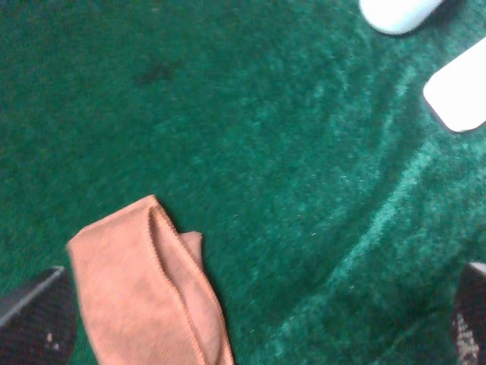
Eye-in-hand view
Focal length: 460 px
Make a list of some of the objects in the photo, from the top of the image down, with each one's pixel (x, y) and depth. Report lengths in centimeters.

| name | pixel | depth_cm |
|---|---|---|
| white rectangular object | [456, 93] | 43.9 |
| orange folded cloth | [146, 296] | 35.6 |

